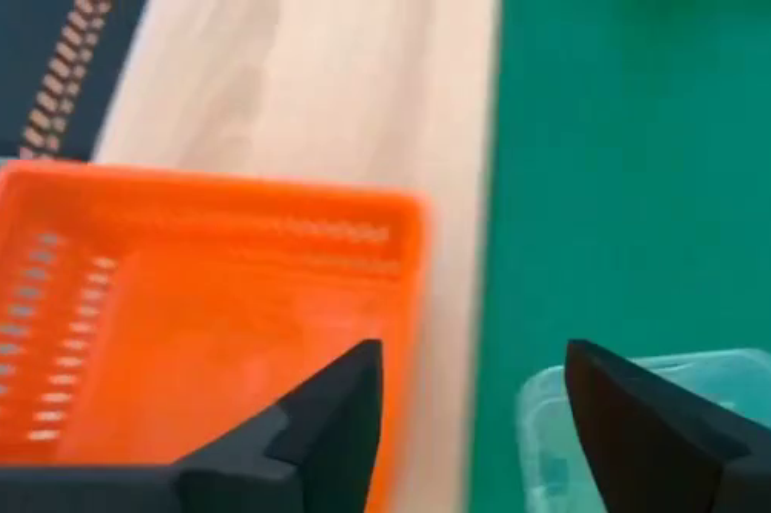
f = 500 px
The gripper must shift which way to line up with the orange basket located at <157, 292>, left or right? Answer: Left.
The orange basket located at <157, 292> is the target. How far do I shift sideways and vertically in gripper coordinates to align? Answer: 12.7 centimeters left, 2.1 centimeters down.
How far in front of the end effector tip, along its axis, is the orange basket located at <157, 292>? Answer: Around 10.0 centimeters.
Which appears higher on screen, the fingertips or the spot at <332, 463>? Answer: The fingertips.
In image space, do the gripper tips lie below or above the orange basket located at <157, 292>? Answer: Below.
